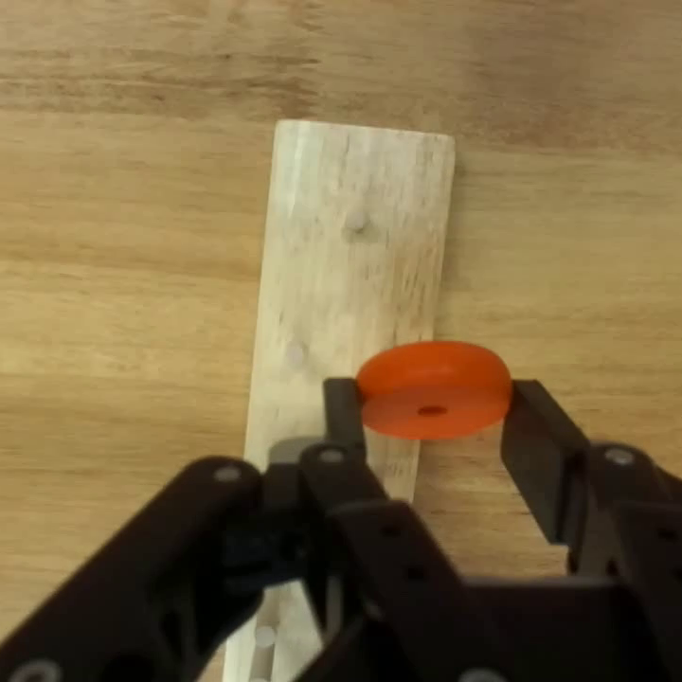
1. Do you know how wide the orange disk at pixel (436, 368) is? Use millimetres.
roughly 36 millimetres
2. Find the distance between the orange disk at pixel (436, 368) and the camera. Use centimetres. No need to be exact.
Looks like 15 centimetres.
